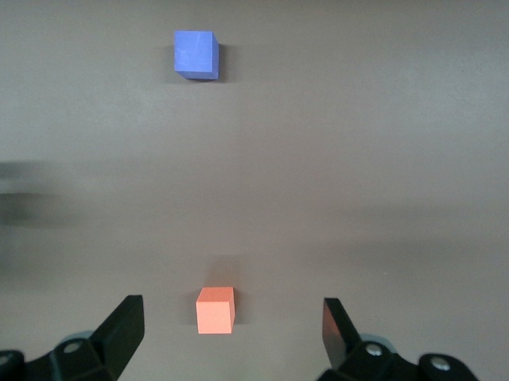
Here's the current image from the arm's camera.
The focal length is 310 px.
For alignment with the orange block at (215, 309), the direction of travel is left.
Horizontally, the purple block at (195, 54) is offset from the gripper to the left.
Viewed through the wrist-mounted camera, the purple block at (195, 54) is displaced vertically from the gripper's boresight by 23.4 cm up.
Measured in the wrist cam image, the orange block at (215, 309)'s vertical distance from the end effector's aim line is 19.3 cm down.
Only counting the approach direction, the purple block at (195, 54) is forward of the fingertip plane by 33.7 cm.
